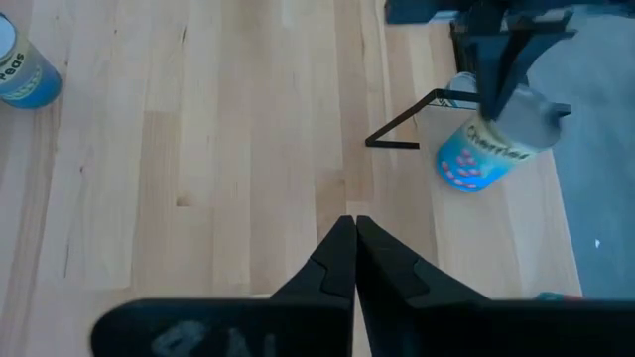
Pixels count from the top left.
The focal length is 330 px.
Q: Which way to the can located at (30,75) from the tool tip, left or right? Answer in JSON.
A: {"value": "left"}
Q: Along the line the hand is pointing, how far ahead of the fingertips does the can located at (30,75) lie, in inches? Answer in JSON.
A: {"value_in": 10.8}
